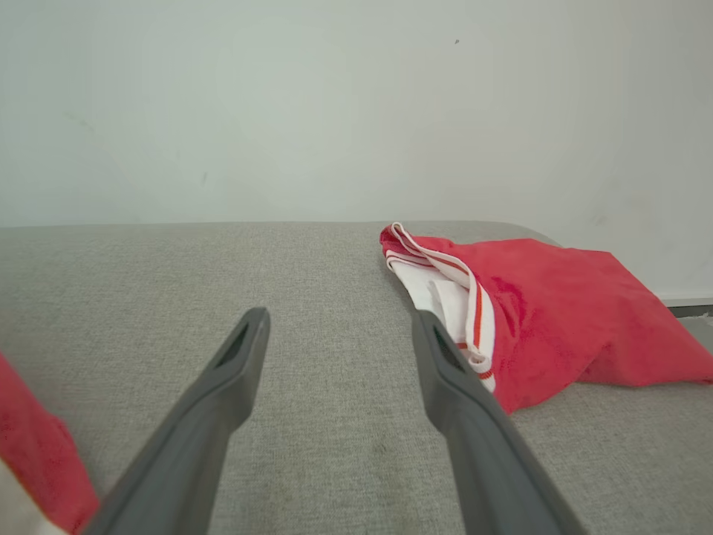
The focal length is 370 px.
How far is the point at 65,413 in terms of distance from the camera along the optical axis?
0.173 metres

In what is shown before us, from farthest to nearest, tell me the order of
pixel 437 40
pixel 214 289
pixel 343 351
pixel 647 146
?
pixel 647 146 > pixel 437 40 > pixel 214 289 > pixel 343 351

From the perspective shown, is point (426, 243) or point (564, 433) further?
point (426, 243)

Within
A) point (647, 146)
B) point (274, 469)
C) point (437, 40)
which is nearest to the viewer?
point (274, 469)

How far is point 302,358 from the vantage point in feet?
0.722

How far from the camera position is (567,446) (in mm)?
192

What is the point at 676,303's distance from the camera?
34.18 inches

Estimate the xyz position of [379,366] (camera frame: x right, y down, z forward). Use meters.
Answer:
(0.014, 0.060, 0.221)

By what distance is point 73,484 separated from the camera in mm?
140

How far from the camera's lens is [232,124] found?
1.778ft

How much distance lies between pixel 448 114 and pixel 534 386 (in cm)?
48.7

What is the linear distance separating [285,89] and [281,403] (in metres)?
0.476

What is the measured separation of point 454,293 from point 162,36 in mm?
516

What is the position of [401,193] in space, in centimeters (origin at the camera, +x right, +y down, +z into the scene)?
(7.7, -12.7, 63.5)

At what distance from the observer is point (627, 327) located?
0.238m

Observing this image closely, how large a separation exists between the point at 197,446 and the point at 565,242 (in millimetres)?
808

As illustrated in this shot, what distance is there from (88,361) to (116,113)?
45.9 centimetres

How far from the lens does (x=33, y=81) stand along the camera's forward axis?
473 mm

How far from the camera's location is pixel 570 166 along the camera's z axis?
65.1cm

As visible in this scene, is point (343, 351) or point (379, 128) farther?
point (379, 128)

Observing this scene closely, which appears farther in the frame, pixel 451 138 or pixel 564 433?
pixel 451 138

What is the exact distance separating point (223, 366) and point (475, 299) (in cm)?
17.0

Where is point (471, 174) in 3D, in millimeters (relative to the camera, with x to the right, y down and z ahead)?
(196, -159, 633)
